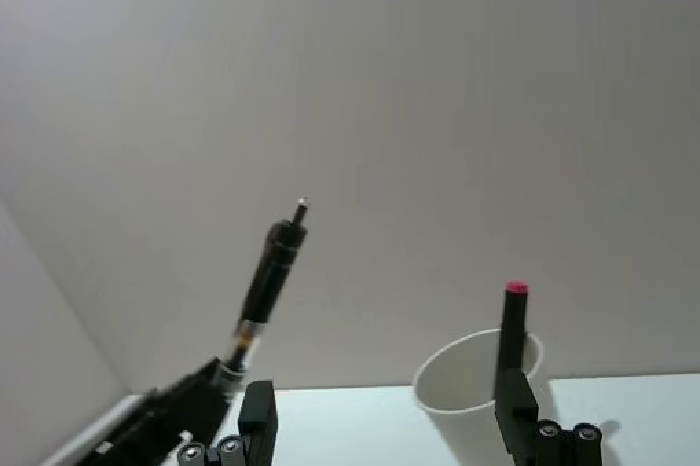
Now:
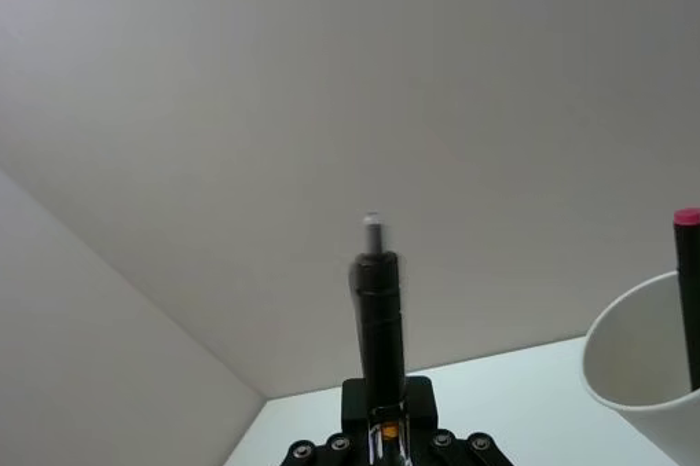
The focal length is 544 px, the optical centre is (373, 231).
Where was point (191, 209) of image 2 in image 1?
[120, 187]
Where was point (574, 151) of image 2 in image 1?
[456, 227]
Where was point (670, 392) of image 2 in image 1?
[475, 423]
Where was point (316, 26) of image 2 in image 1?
[286, 69]
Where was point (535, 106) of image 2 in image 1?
[436, 183]
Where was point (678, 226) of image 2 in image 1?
[508, 292]
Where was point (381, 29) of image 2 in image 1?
[337, 88]
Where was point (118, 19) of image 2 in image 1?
[117, 5]
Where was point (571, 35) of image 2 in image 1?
[473, 138]
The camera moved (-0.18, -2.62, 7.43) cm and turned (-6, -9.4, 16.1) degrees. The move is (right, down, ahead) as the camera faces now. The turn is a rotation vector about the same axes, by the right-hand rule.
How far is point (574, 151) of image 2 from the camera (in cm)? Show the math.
Match in image 1: (456, 227)
Lens distortion: small
Corrected for the turn = (456, 227) rotated by (6, 9.4, -16.1) degrees = (538, 132)
Shift in x = 538 - 574 = -36 px
Pixels from centre = 538 - 373 = 165 px
Depth = (focal length * move right - pixels from centre * move ahead) / shift = (544 * (-0.18) - 165 * 7.43) / (-36) = (-97.92 - 1225.95) / (-36) = -1323.87 / (-36) = 36.8 cm
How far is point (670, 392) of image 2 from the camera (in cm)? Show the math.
Match in image 1: (475, 423)
Lens distortion: small
Corrected for the turn = (475, 423) rotated by (6, 9.4, -16.1) degrees = (609, 321)
Shift in y = 321 - 392 = -71 px
Pixels from centre = 321 - 231 = 90 px
Depth = (focal length * move down - pixels from centre * move ahead) / shift = (544 * (-2.62) - 90 * 7.43) / (-71) = (-1425.28 - 668.7) / (-71) = -2093.98 / (-71) = 29.5 cm
